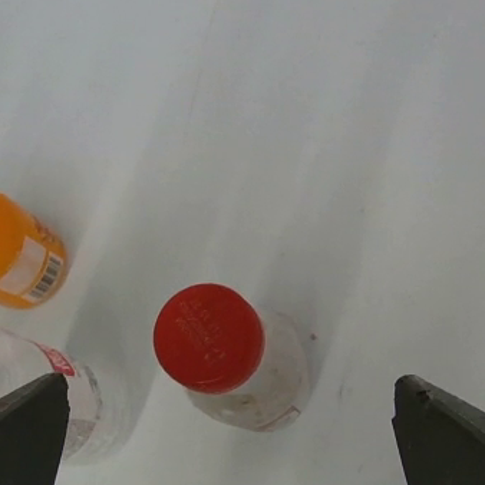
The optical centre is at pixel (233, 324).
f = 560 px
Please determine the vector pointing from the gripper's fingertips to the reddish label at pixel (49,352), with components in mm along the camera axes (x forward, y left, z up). (119, 87, 3)
